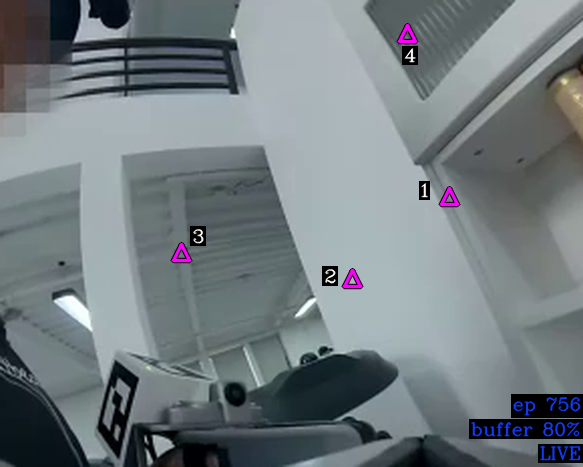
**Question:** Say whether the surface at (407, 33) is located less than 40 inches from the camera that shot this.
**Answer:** yes

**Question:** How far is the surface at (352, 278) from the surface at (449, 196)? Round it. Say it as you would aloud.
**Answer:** thirty-one inches

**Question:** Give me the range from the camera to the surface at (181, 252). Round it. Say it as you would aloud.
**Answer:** one hundred twelve inches

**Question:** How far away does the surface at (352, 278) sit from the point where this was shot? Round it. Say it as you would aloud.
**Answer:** forty-four inches

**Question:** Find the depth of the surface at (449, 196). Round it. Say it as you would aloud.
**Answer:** fourteen inches

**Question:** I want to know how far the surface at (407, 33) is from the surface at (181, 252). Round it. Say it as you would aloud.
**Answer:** one hundred seven inches

